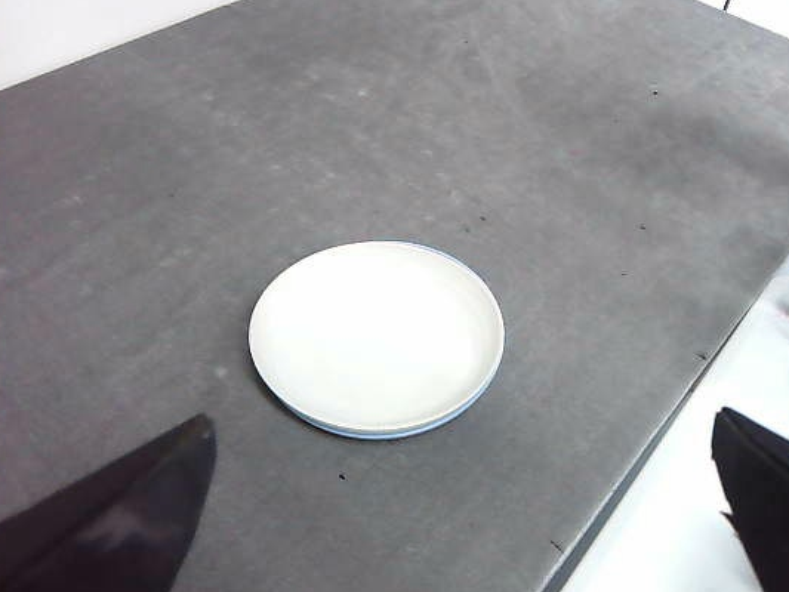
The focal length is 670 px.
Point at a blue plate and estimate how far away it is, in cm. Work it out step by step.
Position in the image: (370, 431)
Opposite edges: (249, 341), (505, 341)
Span in pixels = 505 - 249 = 256 px
Actual span ≈ 21.0 cm
Depth = focal length · actual span / span in pixels = 670 · 21.0 / 256 = 55.0 cm
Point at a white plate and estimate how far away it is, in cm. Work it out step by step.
Position in the image: (378, 335)
Opposite edges: (249, 341), (504, 341)
Span in pixels = 504 - 249 = 255 px
Actual span ≈ 20.9 cm
Depth = focal length · actual span / span in pixels = 670 · 20.9 / 255 = 54.9 cm
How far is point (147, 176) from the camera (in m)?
0.69
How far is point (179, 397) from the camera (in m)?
0.52
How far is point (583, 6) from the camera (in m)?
1.01
